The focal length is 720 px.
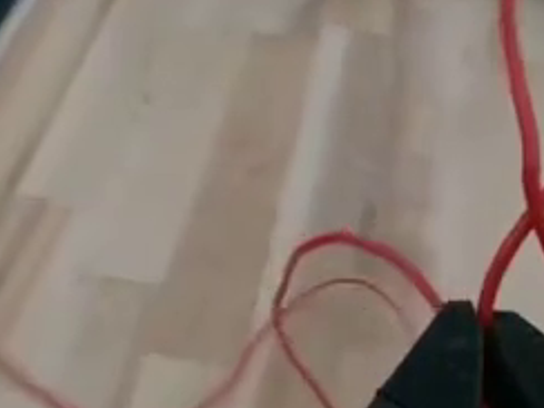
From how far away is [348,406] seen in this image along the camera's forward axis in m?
0.326

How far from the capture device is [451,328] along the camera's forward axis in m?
0.092

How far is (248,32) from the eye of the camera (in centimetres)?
47.3

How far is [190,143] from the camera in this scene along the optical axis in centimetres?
41.6

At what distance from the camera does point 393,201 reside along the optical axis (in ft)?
1.300

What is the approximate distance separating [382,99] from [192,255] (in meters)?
0.156

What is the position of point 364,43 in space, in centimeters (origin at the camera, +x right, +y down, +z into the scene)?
(6.1, -10.5, 47.1)

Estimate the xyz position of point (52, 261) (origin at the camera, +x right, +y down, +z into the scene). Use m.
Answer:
(-0.102, 0.028, 0.370)

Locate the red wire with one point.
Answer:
(493, 282)

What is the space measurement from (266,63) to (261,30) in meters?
0.031

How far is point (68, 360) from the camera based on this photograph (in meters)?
0.340

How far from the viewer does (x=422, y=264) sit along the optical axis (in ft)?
1.222

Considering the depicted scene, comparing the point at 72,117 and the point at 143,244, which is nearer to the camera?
the point at 143,244

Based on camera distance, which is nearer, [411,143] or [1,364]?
[1,364]

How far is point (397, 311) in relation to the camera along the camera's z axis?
1.166 ft

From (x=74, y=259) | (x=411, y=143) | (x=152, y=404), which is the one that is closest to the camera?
(x=152, y=404)

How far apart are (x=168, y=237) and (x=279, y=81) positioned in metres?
0.128

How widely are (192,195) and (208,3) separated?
15.5 cm
